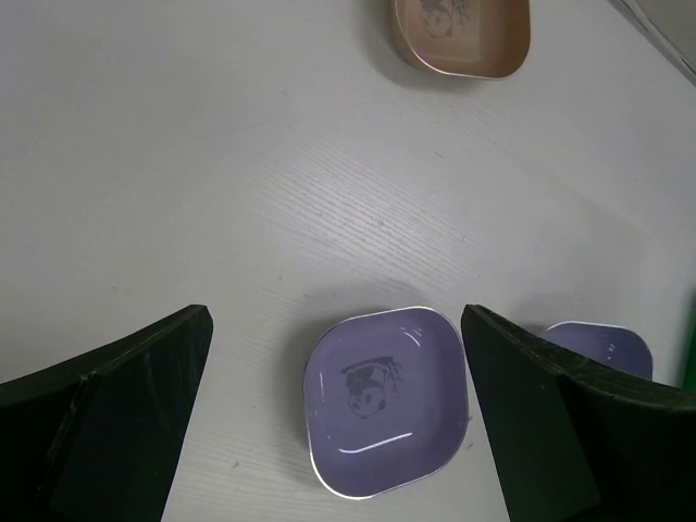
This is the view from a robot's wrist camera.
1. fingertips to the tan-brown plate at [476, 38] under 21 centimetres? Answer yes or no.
No
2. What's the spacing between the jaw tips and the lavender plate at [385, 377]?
23.7 centimetres
